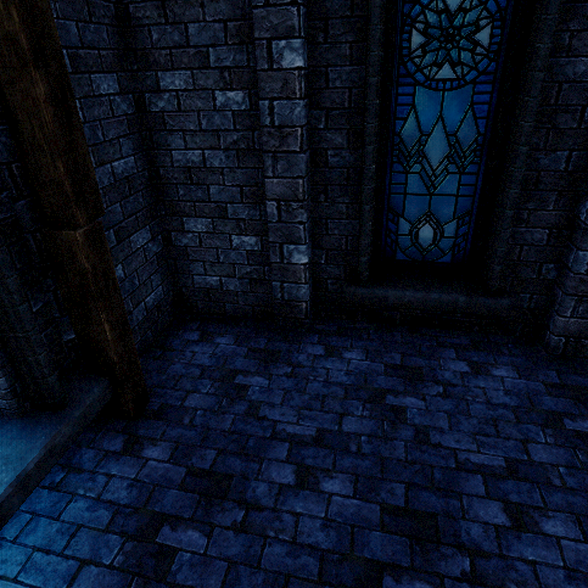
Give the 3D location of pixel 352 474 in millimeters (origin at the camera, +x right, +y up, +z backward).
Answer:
(453, -1370, -3155)

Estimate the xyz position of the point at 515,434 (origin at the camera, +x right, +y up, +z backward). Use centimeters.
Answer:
(187, -116, -340)

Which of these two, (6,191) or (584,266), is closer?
(6,191)

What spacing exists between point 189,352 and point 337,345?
1672 mm

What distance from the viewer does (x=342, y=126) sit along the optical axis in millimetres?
3686

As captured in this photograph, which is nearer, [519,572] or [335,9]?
[519,572]

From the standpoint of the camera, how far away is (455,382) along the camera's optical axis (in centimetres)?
392

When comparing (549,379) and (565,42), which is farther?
(549,379)

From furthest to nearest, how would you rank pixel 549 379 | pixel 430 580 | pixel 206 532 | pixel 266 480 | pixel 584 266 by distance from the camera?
pixel 549 379 → pixel 584 266 → pixel 266 480 → pixel 206 532 → pixel 430 580

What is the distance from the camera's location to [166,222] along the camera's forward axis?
4.47 meters

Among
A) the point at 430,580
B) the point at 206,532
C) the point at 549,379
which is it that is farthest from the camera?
the point at 549,379

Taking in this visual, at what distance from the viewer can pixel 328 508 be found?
2.94 metres

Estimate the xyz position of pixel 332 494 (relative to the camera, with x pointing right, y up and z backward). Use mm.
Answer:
(288, -1459, -3025)

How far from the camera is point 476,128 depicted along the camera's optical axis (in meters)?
3.65

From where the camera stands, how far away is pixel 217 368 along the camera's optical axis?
4.23 m

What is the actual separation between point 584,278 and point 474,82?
213cm

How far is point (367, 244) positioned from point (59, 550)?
3530 millimetres

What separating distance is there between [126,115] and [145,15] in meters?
0.91

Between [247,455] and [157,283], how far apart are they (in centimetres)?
224

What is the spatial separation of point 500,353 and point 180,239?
3.79 meters

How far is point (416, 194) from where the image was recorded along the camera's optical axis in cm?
411

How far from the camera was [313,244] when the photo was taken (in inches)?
174

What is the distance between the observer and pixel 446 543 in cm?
272
